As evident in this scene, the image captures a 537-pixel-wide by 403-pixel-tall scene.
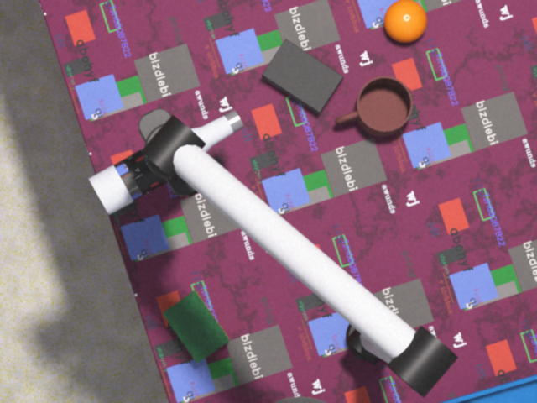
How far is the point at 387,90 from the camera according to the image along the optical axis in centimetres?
297.5

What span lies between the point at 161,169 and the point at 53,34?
63.3 centimetres

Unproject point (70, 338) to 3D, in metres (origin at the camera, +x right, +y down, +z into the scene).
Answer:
(-0.380, 0.263, 3.651)

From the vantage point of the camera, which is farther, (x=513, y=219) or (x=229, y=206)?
(x=513, y=219)

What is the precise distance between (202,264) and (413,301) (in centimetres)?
33.2

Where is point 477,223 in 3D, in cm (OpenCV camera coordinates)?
(32.6, 3.5, 296.7)

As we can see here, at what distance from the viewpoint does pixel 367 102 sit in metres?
2.97

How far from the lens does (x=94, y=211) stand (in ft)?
12.03

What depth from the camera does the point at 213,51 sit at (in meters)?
2.98

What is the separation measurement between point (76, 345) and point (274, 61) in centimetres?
93.9

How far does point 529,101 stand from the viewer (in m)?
2.98

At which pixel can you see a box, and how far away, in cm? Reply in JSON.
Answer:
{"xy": [302, 76], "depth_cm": 294.4}

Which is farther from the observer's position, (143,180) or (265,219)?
(143,180)

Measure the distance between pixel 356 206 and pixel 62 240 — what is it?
87.8 cm

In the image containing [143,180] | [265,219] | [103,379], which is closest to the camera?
[265,219]

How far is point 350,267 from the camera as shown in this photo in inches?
116.65

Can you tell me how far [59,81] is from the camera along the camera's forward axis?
3.68 m

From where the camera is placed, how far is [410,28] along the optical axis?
2926 millimetres
